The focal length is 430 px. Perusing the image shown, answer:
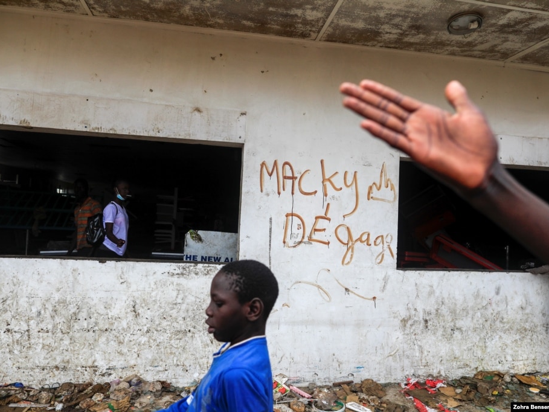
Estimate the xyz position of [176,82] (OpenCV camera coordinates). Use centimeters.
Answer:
(-93, -118, 414)

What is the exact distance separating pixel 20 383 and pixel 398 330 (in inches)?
140

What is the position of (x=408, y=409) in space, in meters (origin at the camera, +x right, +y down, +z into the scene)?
(1.22, 1.84, 3.92)

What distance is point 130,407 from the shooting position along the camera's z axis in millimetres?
3679

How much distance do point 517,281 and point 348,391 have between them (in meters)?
2.24

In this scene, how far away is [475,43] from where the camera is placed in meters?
4.38

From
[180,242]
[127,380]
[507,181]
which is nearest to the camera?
[507,181]

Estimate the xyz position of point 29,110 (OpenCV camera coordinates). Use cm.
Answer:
(-219, -85, 390)

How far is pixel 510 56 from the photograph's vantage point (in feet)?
15.3

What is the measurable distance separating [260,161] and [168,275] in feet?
4.54

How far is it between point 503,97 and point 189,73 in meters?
3.41

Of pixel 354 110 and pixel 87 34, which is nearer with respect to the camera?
pixel 354 110

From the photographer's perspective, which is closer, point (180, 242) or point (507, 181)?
point (507, 181)

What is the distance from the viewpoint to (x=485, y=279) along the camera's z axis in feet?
15.2

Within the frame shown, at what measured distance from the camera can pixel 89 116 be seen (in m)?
3.97

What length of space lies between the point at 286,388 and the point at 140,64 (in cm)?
335

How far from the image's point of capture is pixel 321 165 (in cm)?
433

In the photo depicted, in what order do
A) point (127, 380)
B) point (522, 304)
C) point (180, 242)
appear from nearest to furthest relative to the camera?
1. point (127, 380)
2. point (522, 304)
3. point (180, 242)

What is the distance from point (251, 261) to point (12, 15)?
12.2ft

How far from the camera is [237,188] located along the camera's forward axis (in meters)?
11.2

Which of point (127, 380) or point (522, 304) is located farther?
point (522, 304)

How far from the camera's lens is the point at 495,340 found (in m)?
4.63

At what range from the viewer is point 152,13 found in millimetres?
3938
